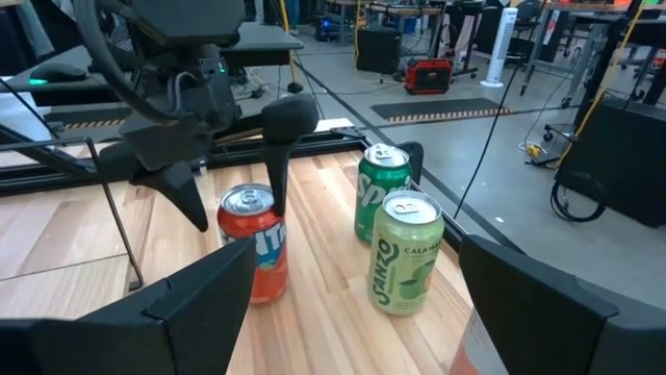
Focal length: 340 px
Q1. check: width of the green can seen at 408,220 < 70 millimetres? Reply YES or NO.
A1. YES

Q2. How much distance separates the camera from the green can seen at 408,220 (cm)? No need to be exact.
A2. 30 centimetres

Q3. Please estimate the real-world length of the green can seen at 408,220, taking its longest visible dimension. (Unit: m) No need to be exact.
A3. 0.13 metres

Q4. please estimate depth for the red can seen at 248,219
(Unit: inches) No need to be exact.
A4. 12 inches

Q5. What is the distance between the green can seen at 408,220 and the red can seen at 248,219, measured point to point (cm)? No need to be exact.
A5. 14 centimetres

